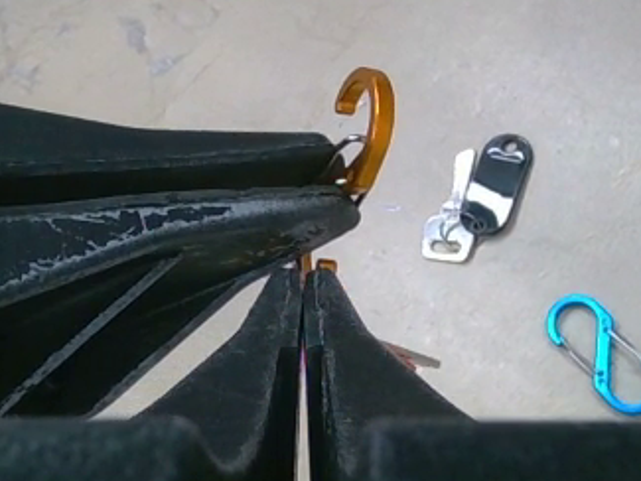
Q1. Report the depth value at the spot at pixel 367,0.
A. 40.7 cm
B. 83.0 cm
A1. A

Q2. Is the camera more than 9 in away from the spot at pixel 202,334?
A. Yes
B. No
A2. A

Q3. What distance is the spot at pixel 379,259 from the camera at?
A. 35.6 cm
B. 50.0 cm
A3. A

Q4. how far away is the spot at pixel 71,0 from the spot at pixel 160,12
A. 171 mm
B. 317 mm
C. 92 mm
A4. C

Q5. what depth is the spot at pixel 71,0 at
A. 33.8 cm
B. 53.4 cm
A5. B

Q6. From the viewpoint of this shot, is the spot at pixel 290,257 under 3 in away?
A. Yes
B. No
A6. B

